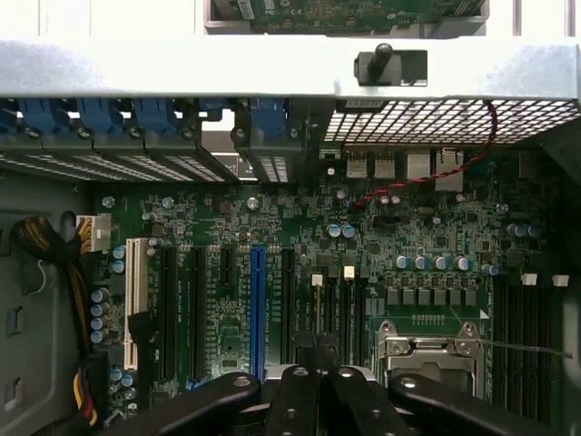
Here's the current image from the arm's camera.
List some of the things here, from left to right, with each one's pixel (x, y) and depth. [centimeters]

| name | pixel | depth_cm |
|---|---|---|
| black yellow cable bundle | [35, 236] | 18.0 |
| blue plastic clip | [44, 115] | 12.6 |
| blue plastic clip | [97, 114] | 12.5 |
| white PCI slot | [136, 275] | 23.3 |
| blue plastic clip | [158, 116] | 12.6 |
| black expansion slot | [167, 299] | 24.1 |
| black expansion slot | [197, 289] | 24.0 |
| blue plastic clip | [205, 104] | 13.4 |
| black expansion slot | [228, 254] | 24.0 |
| green computer motherboard | [235, 273] | 24.3 |
| blue expansion slot | [258, 254] | 23.9 |
| blue plastic clip | [268, 114] | 12.5 |
| black expansion slot | [288, 255] | 23.6 |
| black expansion slot | [329, 283] | 23.2 |
| black expansion slot | [346, 289] | 24.2 |
| black expansion slot | [359, 343] | 24.2 |
| black expansion slot | [500, 316] | 24.0 |
| black expansion slot | [530, 295] | 23.9 |

